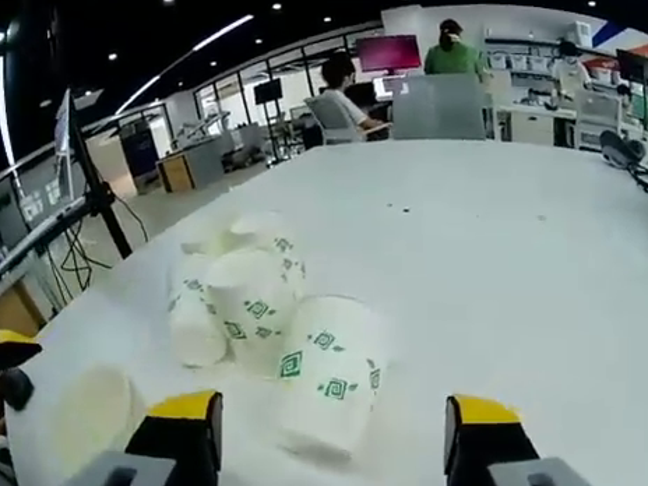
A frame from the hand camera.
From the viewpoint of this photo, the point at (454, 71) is 175 centimeters away.
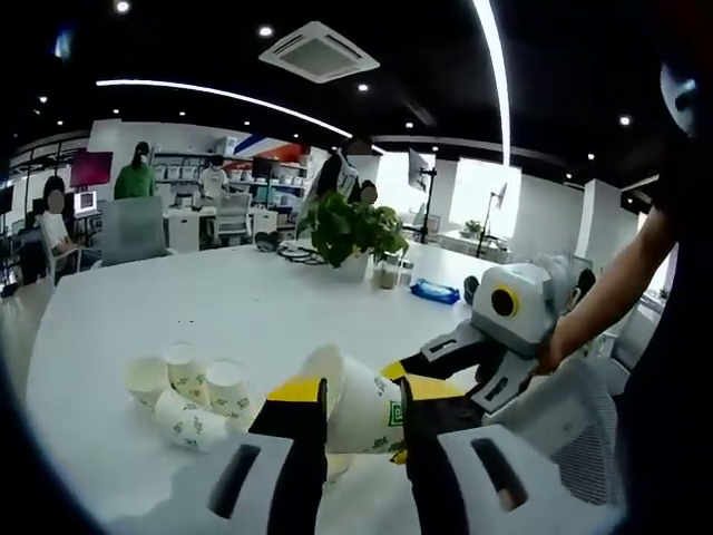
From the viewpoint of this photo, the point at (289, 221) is 512 centimeters away.
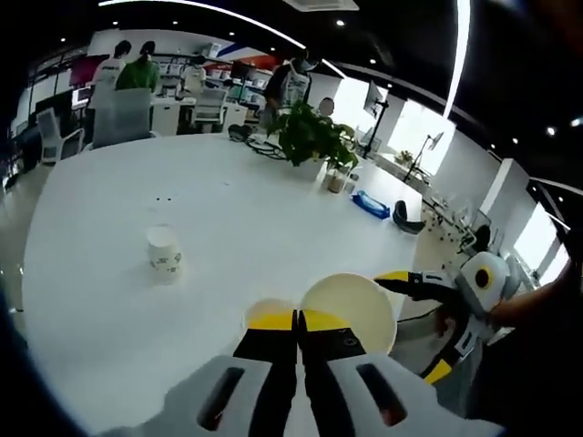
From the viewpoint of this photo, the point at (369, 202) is 77 centimeters away.
